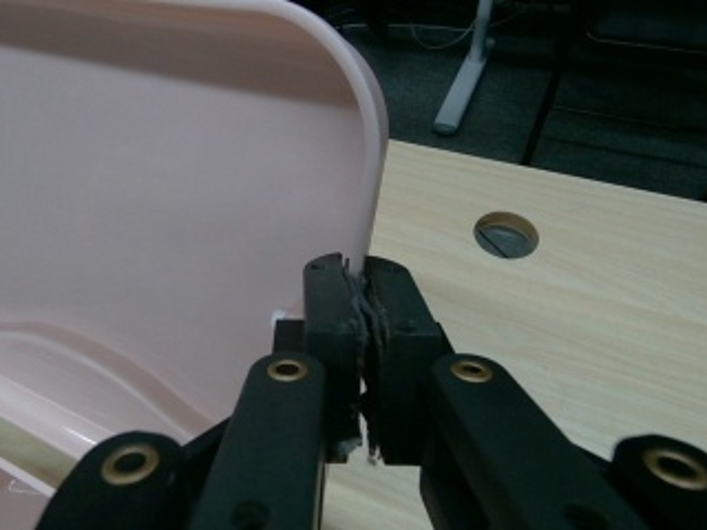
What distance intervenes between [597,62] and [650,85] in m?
0.175

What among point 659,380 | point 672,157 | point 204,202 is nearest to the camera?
point 204,202

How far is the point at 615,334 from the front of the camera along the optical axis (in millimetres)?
342

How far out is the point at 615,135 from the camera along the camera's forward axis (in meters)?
1.426

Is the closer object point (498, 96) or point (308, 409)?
point (308, 409)

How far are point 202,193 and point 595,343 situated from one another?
0.293 m

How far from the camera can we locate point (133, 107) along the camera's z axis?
14.9 centimetres

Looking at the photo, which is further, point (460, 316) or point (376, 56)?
point (376, 56)

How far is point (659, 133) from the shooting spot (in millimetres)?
1426

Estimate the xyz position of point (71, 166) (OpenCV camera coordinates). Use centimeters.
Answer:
(-10.2, -3.6, 16.5)

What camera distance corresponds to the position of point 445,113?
4.755ft

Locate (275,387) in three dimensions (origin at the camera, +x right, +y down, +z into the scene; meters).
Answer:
(-0.011, 0.017, 0.065)

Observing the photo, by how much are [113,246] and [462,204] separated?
0.310 meters

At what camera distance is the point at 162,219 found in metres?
0.159

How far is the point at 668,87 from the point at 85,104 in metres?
1.814

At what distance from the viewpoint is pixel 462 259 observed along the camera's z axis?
0.383m

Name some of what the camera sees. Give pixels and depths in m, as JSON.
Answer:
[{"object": "table", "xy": [507, 235], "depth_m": 0.410}]

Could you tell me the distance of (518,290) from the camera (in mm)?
365
